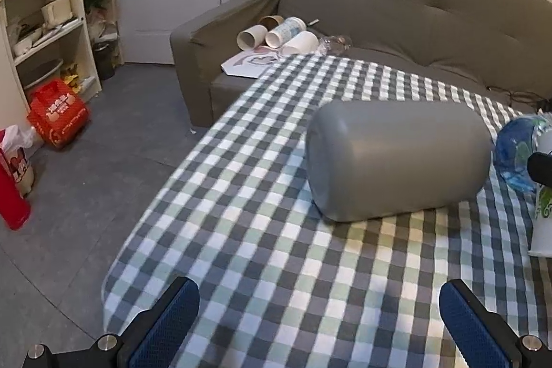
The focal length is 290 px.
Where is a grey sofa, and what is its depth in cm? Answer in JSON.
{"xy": [425, 14], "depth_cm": 85.6}
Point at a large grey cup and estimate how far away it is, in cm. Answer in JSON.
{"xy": [396, 157], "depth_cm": 14.2}
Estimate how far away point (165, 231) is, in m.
0.160
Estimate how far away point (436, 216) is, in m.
0.195
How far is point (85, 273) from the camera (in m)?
0.610
